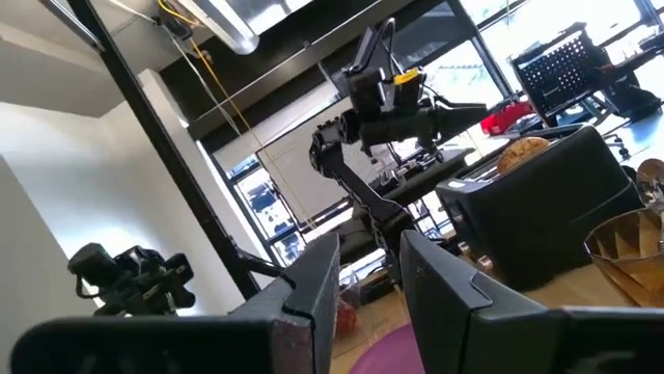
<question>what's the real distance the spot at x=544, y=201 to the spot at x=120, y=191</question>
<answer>3.69 m</answer>
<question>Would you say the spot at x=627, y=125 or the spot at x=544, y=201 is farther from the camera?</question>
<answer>The spot at x=627, y=125</answer>
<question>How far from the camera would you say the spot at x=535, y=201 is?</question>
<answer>0.48 m</answer>
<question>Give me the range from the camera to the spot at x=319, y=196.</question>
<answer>3.59 m</answer>
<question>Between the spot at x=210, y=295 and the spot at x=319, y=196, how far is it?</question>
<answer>1.52 m</answer>
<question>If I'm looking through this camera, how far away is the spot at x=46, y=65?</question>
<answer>2.82 m</answer>
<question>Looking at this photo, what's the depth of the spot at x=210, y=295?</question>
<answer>3.48 m</answer>
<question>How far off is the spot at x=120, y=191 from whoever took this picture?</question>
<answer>3.26 m</answer>
